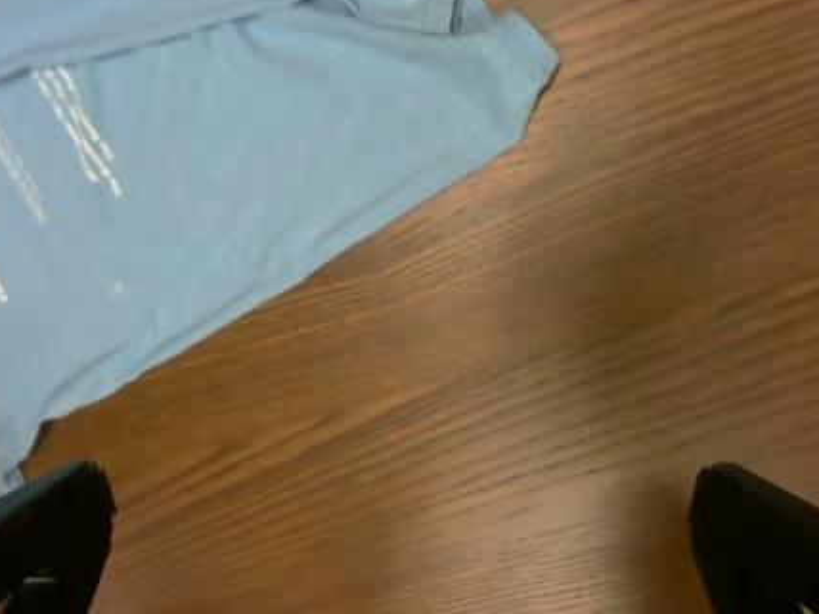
> Does the T-shirt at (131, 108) lie left or right of the jaws? Use a full sentence.
From the hand's current position, the T-shirt is to the left.
> How far is the T-shirt in front of your fingers, counting only the direction they point in centimeters? Use a full sentence.
To be level with the T-shirt, the gripper must still advance 31.2 centimetres.
